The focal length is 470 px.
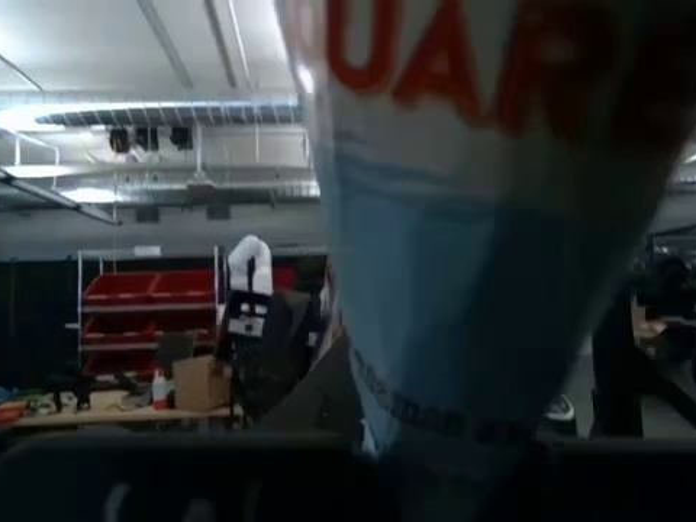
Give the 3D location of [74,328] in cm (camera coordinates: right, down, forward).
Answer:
(-230.4, 56.8, 386.0)

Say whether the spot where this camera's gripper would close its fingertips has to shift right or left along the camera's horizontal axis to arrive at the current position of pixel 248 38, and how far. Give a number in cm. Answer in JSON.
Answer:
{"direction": "left", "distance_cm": 71.3}

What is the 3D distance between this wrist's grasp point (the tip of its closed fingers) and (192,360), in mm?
2653

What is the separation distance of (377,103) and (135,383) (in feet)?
10.580

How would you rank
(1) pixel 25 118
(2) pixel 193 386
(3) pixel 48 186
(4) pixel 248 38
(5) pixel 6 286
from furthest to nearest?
1. (3) pixel 48 186
2. (5) pixel 6 286
3. (1) pixel 25 118
4. (4) pixel 248 38
5. (2) pixel 193 386

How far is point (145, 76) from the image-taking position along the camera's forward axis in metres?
3.644

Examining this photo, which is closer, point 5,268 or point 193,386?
point 193,386

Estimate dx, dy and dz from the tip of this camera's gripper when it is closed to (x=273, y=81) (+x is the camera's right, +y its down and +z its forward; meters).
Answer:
(-0.609, -1.457, 3.645)

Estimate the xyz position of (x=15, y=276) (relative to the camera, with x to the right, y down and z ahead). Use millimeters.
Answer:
(-2976, 136, 4074)

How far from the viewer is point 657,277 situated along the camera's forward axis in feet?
12.846

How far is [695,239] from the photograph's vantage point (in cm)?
395.7

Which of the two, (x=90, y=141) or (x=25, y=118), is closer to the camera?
(x=25, y=118)

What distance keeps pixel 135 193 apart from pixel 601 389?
185.47 inches

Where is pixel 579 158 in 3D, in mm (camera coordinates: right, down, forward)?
(24, -11, 49)

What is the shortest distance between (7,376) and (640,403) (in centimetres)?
431.0

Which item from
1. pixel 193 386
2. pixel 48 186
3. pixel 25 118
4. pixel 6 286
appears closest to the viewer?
pixel 193 386

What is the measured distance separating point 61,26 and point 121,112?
73.0cm

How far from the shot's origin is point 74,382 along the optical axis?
2.839 metres

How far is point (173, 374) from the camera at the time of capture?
2693mm

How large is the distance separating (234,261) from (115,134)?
8.618 ft

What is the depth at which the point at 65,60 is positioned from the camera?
3.406 m

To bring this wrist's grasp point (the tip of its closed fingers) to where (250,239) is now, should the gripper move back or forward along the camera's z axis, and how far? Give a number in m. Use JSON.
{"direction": "forward", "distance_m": 2.406}

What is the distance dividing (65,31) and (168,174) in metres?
1.574

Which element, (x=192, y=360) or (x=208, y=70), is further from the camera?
(x=208, y=70)

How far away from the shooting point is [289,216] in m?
4.780

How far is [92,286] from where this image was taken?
408.0 cm

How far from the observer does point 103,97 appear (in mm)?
3691
